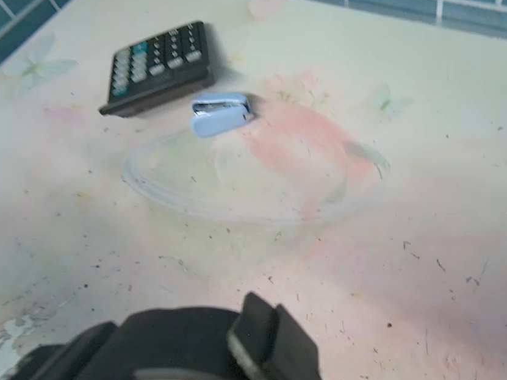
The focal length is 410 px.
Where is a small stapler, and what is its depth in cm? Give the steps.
Position in the image: (221, 111)
Opposite edges: (190, 120), (248, 102)
Span in pixels = sqrt((248 - 190)^2 + (120 - 102)^2) = 61 px
Physical span ≈ 6.1 cm
Depth = focal length * physical span / span in pixels = 410 * 6.1 / 61 = 41.0 cm
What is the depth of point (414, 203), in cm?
35.6
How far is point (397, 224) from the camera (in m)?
0.348
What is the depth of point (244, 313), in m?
0.083
